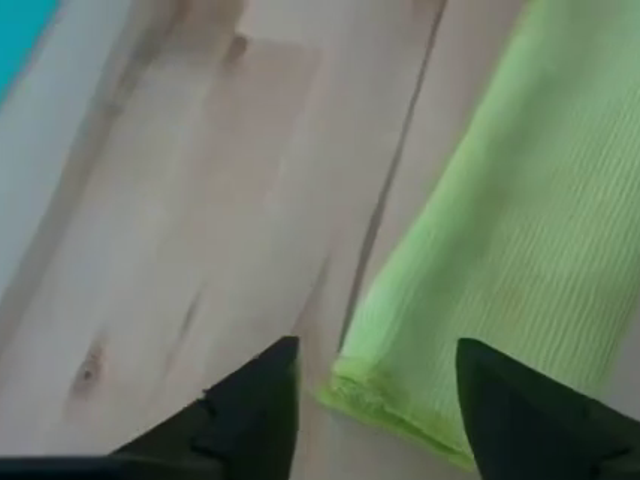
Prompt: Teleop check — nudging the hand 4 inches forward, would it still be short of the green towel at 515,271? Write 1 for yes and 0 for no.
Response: 0

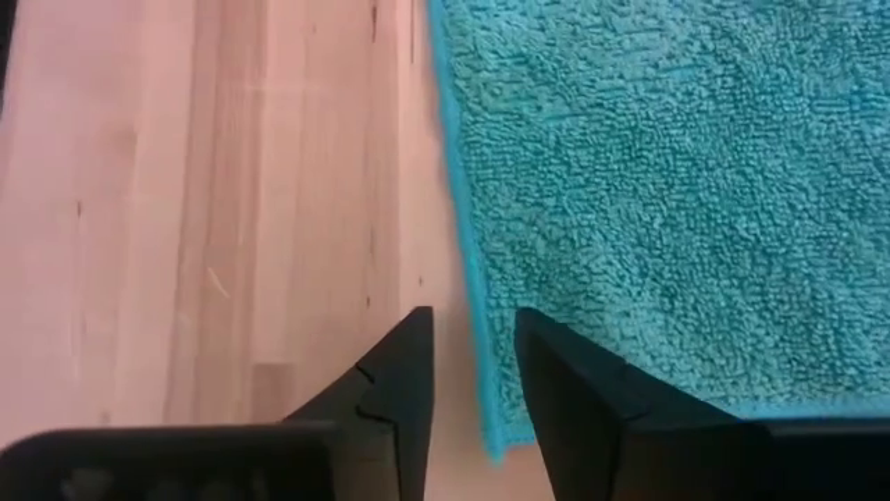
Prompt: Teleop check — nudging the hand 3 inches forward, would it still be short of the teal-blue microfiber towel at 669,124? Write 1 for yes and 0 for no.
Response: 0

